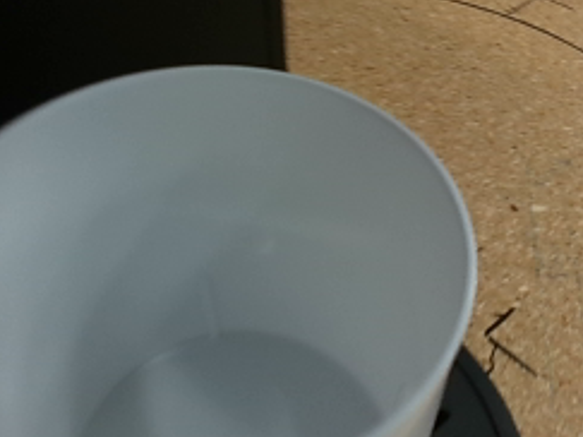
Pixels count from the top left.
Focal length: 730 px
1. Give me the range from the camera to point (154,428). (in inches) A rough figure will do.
6 in
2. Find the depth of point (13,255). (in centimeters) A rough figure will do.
11 cm
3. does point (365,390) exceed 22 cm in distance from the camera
no
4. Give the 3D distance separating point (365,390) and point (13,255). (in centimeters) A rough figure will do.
8 cm
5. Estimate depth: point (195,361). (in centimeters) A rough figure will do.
16 cm
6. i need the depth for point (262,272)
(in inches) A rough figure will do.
6 in
